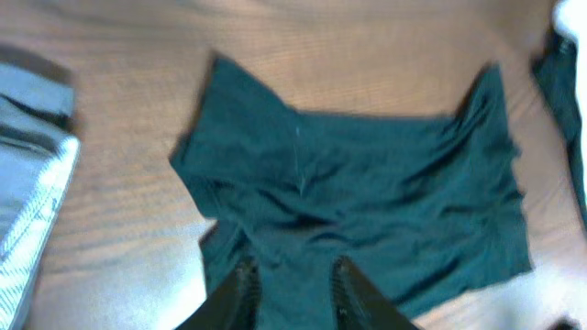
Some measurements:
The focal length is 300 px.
To line up with the dark fabric located at (386, 192), the gripper should sidestep right.
direction to move the dark fabric located at (386, 192) to reach the grey garment located at (39, 148), left or right: left
the dark fabric located at (386, 192) is the destination; in depth from the camera, the grey garment located at (39, 148) goes farther
